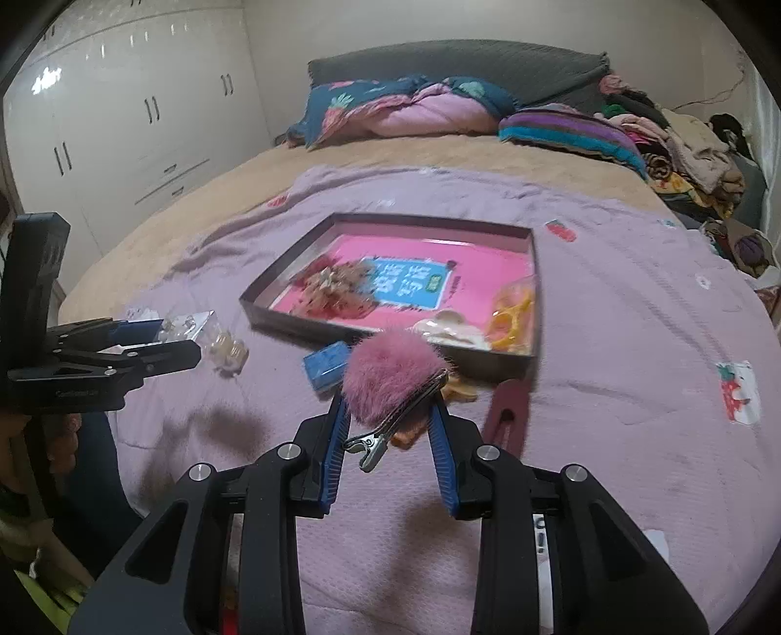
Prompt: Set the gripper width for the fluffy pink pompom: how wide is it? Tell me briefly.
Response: Around 3.6 centimeters across.

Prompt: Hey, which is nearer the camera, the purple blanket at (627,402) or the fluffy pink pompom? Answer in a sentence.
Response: That would be the fluffy pink pompom.

